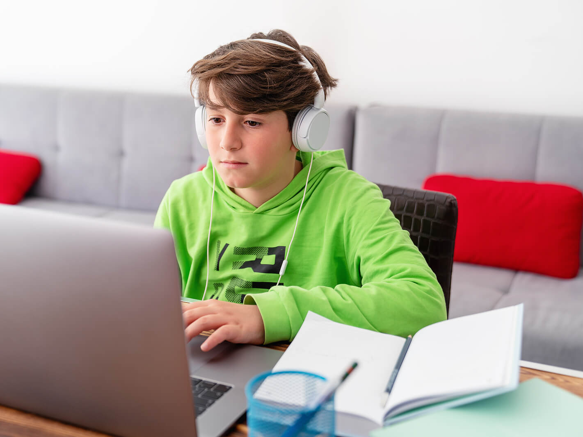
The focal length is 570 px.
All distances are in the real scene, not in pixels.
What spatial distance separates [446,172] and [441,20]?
63cm

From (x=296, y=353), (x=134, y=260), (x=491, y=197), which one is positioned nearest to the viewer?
(x=134, y=260)

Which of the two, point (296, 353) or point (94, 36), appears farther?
point (94, 36)

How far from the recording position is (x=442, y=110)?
86.4 inches

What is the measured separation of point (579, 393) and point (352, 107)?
5.71ft

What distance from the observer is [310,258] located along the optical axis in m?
1.15

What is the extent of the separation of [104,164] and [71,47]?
0.74 metres

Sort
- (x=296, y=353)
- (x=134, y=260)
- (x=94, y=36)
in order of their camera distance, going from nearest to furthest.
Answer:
(x=134, y=260) < (x=296, y=353) < (x=94, y=36)

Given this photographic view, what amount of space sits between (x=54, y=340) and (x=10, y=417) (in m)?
0.15

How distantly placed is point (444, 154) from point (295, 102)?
121 centimetres

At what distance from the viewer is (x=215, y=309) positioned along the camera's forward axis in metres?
0.78

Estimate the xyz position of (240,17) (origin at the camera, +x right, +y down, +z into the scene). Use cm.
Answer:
(-23, -90, 255)

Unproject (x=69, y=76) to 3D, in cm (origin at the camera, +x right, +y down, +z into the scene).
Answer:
(-115, -73, 292)

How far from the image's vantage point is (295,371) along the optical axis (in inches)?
23.2

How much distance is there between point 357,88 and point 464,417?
205 cm

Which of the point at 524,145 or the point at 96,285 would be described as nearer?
the point at 96,285

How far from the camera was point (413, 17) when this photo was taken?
7.57 ft

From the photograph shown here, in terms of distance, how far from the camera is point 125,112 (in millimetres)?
2549

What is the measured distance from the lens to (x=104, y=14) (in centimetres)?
279

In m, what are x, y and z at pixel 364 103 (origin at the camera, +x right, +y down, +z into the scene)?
(0.31, -0.50, 2.48)

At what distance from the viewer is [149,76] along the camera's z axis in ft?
9.13

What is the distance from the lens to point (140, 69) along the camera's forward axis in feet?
9.17

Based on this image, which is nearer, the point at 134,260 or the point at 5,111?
the point at 134,260
